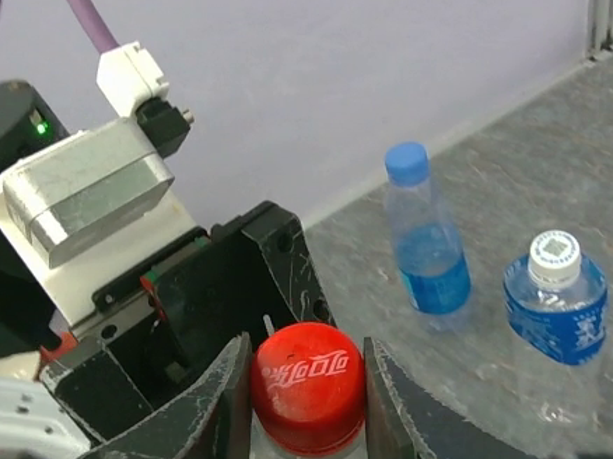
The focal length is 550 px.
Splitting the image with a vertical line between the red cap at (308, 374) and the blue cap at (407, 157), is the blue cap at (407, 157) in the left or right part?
right
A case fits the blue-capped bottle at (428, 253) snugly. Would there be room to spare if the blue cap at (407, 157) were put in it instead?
yes
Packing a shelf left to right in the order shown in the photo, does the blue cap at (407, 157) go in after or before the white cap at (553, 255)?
before
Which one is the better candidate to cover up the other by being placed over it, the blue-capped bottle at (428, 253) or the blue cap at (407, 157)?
the blue-capped bottle
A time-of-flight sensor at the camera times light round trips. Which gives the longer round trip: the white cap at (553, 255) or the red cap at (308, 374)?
the white cap
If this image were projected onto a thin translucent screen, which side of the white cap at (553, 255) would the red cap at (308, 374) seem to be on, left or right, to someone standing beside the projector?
left
